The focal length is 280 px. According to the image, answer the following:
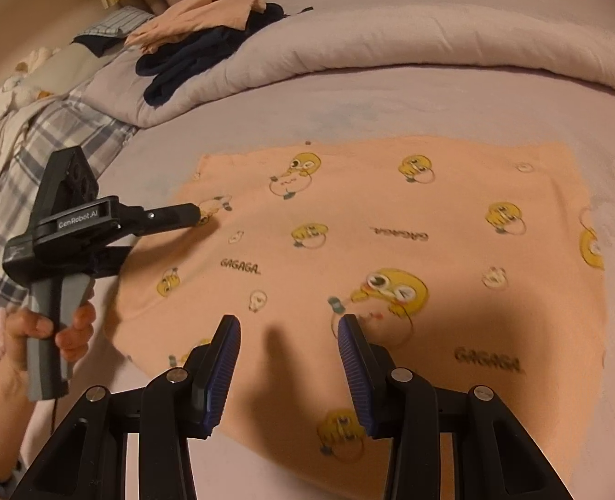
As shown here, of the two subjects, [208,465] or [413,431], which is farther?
[208,465]

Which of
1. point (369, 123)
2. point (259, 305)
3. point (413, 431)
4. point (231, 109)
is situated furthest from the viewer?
point (231, 109)

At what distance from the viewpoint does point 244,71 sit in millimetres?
328

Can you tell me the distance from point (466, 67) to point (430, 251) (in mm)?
223

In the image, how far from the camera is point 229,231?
0.597 feet

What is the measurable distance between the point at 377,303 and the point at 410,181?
78mm

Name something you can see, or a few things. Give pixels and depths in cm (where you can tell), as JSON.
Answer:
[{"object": "thick lilac duvet", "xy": [431, 26], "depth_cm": 18.7}, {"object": "bed", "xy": [385, 118], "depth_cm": 20.5}, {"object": "peach garment", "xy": [362, 256], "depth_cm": 13.5}, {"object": "plaid cloth", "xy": [21, 158]}]

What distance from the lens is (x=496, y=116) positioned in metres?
0.162

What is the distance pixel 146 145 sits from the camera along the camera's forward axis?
41.5 centimetres

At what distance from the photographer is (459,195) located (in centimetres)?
13.5

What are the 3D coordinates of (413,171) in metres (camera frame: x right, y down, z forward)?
(0.064, -0.046, 0.157)

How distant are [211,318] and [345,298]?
7.5 centimetres

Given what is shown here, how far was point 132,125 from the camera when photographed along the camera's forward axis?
495 mm

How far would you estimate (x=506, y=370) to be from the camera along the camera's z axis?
0.081m

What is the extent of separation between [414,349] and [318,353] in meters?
0.041

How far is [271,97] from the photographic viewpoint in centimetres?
31.0

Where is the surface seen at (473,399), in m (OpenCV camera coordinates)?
(0.049, 0.043, 0.063)

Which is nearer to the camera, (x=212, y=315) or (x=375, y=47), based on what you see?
(x=212, y=315)
